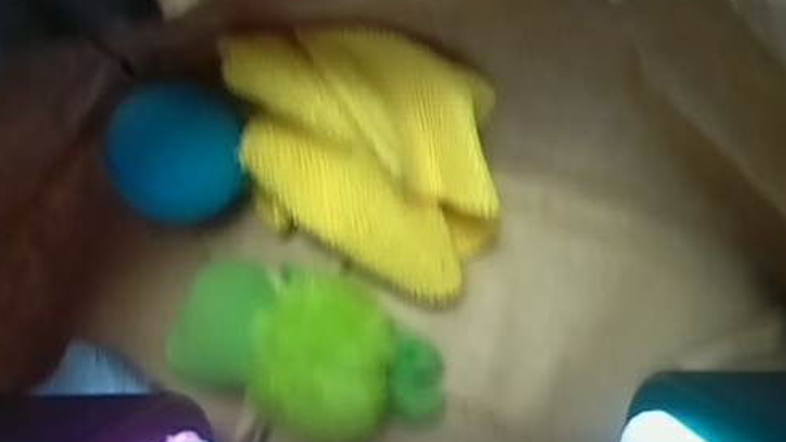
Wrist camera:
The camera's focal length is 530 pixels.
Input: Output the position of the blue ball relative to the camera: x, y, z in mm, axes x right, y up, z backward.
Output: (-60, 29, -144)
